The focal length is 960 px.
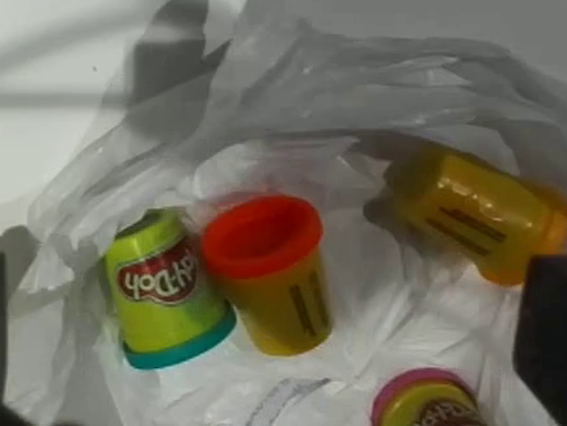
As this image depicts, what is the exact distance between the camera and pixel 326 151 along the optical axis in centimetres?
41.9

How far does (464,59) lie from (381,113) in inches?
1.37

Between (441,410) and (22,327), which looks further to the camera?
(441,410)

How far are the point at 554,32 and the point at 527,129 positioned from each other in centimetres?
8.0

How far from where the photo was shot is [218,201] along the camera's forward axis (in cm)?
41.5

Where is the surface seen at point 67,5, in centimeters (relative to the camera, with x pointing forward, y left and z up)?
(38.4, 8.8, 8.5)

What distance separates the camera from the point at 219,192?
0.407 metres

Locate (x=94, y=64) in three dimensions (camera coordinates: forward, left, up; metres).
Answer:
(0.395, 0.079, 0.062)

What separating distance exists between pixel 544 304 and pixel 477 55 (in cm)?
21.4

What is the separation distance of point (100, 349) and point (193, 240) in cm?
6.6

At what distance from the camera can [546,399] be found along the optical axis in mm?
165

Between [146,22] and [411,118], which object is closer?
[411,118]

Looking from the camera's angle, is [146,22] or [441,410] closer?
[146,22]

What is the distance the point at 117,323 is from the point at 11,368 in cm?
9.6

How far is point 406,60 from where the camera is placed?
35.4cm

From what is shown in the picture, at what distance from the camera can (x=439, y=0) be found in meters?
0.430

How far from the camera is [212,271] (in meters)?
0.406

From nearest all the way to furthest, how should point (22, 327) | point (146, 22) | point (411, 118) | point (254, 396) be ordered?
point (22, 327) < point (411, 118) < point (146, 22) < point (254, 396)

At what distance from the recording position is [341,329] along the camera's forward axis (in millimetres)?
460

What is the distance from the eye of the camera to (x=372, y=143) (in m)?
0.434

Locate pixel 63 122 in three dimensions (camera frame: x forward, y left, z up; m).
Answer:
(0.399, 0.093, 0.038)

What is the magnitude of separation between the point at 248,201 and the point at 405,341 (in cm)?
10.9

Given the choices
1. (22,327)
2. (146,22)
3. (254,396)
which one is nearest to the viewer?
(22,327)
